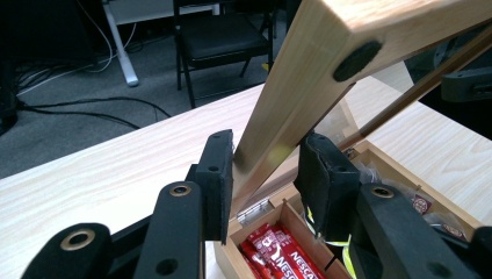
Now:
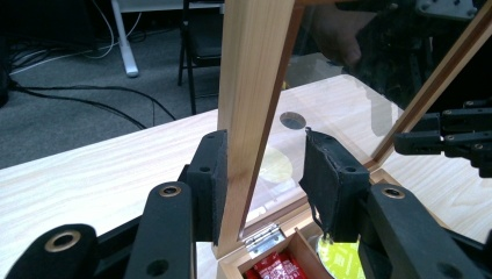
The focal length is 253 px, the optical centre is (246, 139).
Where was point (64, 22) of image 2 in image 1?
[63, 40]
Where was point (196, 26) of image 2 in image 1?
[188, 29]
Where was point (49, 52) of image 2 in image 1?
[52, 71]
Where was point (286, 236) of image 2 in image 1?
[274, 207]
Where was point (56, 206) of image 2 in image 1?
[65, 202]
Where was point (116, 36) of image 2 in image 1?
[114, 49]
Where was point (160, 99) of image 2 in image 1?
[162, 105]
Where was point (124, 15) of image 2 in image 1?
[120, 28]
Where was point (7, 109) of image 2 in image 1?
[17, 129]
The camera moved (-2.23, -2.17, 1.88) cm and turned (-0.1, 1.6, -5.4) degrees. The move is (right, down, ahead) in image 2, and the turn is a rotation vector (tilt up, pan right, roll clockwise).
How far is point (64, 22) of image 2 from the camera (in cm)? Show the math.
Same point in image 1: (63, 40)
Lens distortion: small
With the camera's turn undone = (63, 40) rotated by (0.1, -1.6, 5.4) degrees = (62, 20)
Disparity in x = 62 - 64 = -2 px, too small to triangulate
Estimated depth ≈ 141.4 cm
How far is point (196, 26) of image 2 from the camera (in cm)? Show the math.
Same point in image 1: (188, 29)
Lens distortion: small
With the camera's turn undone = (188, 29) rotated by (0.1, -1.6, 5.4) degrees = (191, 22)
Disparity in x = 191 - 196 = -5 px, too small to triangulate
Estimated depth ≈ 120.7 cm
